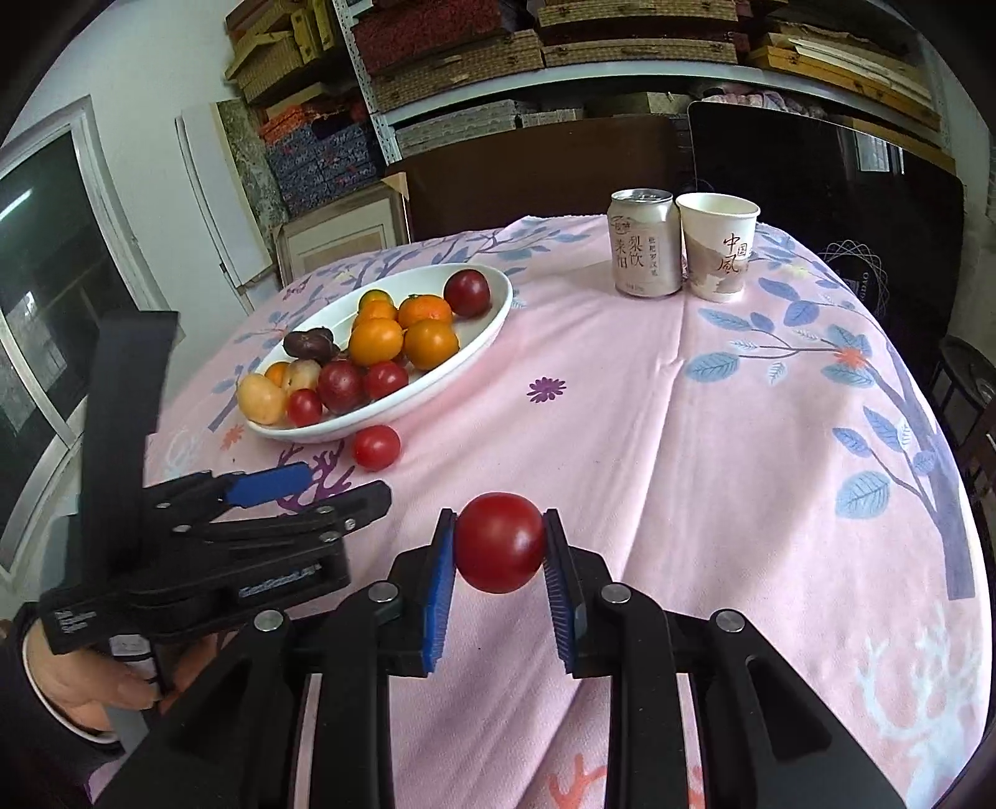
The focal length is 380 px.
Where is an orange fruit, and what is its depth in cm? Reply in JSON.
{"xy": [430, 341], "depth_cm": 25.6}
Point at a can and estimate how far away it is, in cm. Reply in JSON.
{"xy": [645, 217], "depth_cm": 25.6}
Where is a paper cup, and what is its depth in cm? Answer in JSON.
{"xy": [717, 223], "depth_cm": 22.4}
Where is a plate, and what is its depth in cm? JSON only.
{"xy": [461, 361], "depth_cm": 23.1}
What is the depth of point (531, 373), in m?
0.267
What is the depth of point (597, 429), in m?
0.215
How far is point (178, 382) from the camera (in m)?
1.003
